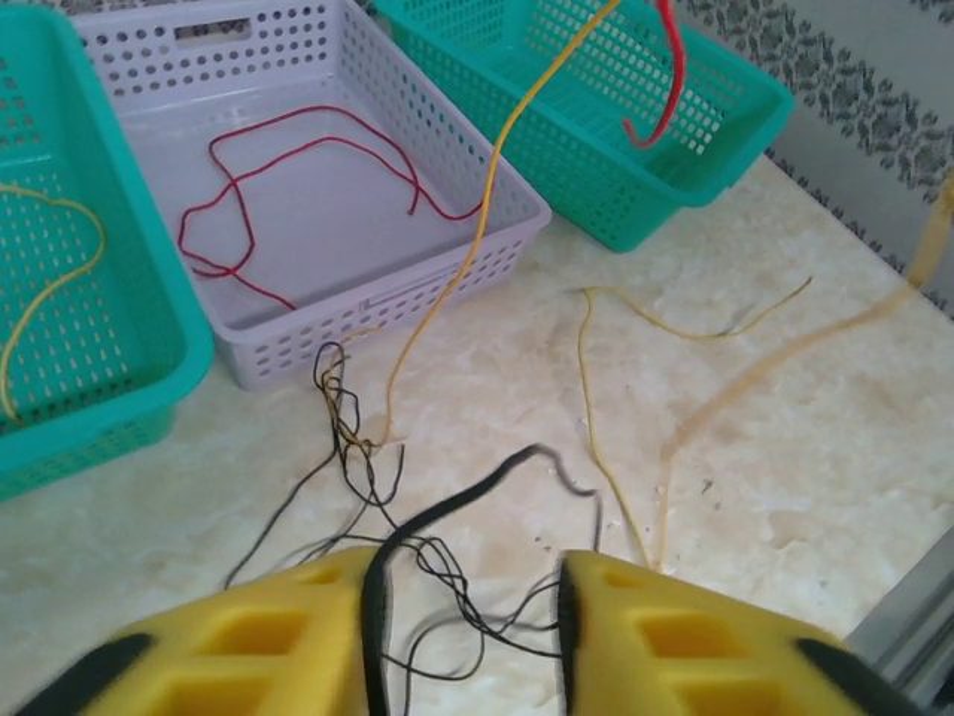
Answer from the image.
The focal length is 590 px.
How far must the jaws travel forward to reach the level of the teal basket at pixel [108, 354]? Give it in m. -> 0.282 m
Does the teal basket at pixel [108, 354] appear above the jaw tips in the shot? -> yes
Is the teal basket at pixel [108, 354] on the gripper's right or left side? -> left
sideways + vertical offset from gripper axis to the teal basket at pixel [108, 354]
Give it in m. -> left 0.243 m / down 0.094 m
